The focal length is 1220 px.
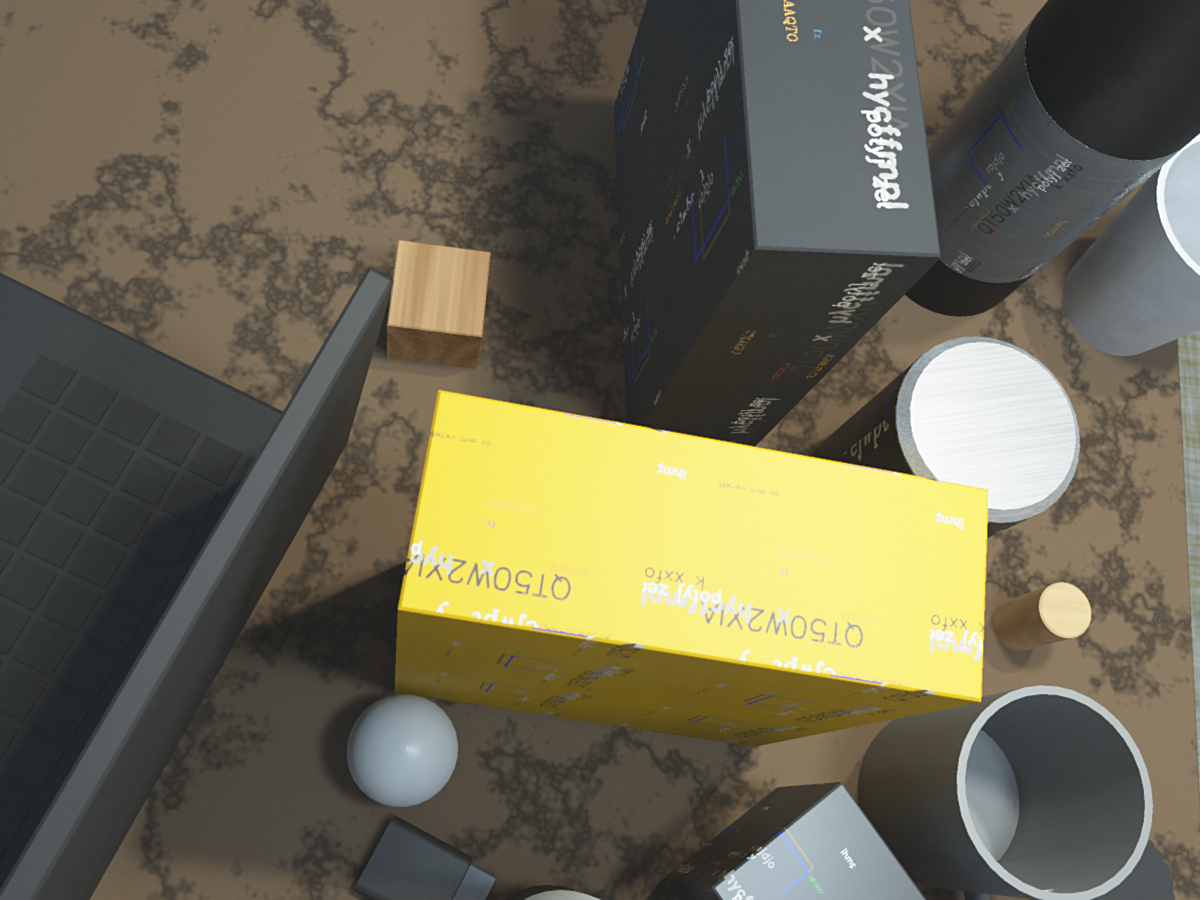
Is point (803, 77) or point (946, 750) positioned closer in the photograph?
point (803, 77)

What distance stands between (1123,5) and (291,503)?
324mm

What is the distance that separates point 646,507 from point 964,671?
94 mm

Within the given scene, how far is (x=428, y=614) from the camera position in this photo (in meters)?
0.305

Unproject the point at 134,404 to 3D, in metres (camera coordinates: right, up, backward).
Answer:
(-0.193, 0.019, -0.507)

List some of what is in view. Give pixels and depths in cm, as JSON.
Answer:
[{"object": "ball", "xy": [402, 750], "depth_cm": 45.6}, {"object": "can", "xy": [971, 427], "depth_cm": 45.8}]

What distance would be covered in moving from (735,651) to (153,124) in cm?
39.6

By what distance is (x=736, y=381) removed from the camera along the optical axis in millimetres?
470

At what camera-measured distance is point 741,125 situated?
0.374 metres

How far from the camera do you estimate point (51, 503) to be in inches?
19.34

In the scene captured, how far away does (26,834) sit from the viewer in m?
0.455

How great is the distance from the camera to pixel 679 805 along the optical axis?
509 mm

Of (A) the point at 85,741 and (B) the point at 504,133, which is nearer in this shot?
(A) the point at 85,741

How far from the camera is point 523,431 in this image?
1.053 feet

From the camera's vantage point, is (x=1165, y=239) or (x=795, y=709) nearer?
(x=795, y=709)

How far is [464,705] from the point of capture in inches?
19.95

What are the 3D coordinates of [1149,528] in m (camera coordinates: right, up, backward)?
(0.261, -0.037, -0.582)

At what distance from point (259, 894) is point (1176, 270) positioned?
0.452 meters
